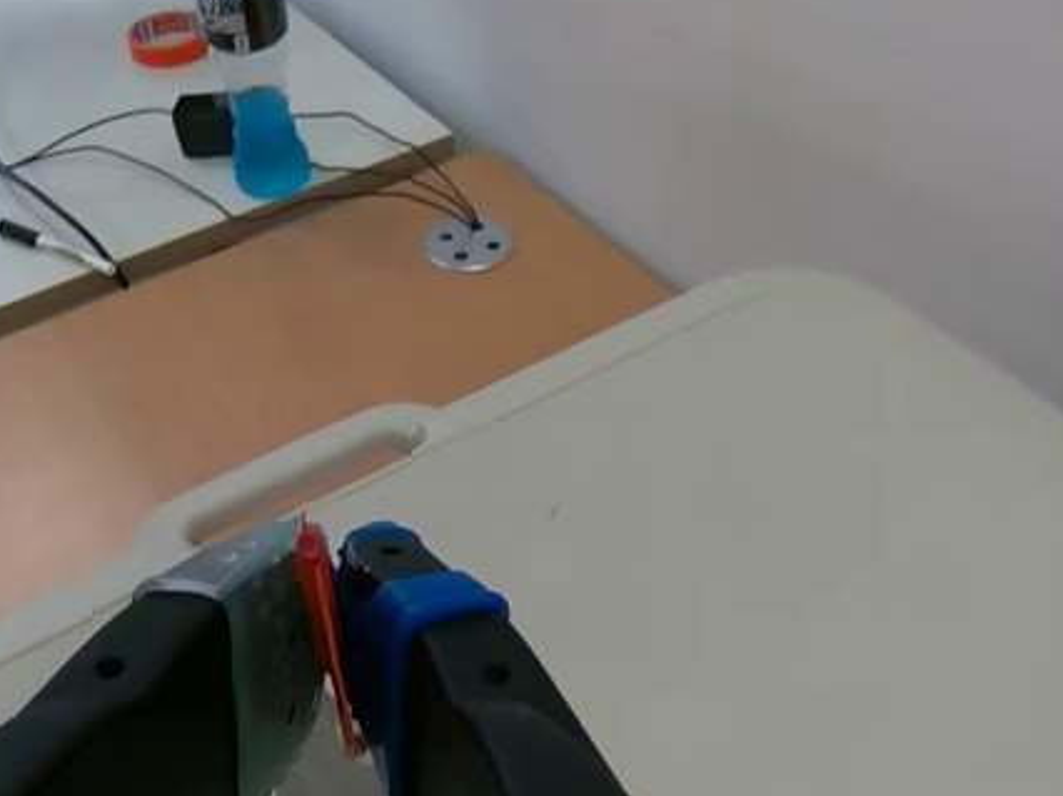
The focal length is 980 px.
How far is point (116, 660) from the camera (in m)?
0.091
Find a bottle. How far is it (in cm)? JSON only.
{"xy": [243, 6], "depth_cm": 74.7}
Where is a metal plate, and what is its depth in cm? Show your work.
Location: (457, 248)
Edge pixels: (427, 247), (512, 247)
Apparent size = 512 - 427 = 85 px
Physical size ≈ 7.3 cm
Depth = focal length × physical size / apparent size = 980 × 7.3 / 85 = 84.2 cm
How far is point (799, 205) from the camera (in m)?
0.639
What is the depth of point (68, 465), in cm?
70.7
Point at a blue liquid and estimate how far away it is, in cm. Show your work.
Location: (270, 153)
Edge pixels: (270, 88), (270, 198)
Apparent size = 198 - 88 = 110 px
Physical size ≈ 9.1 cm
Depth = focal length × physical size / apparent size = 980 × 9.1 / 110 = 81.1 cm
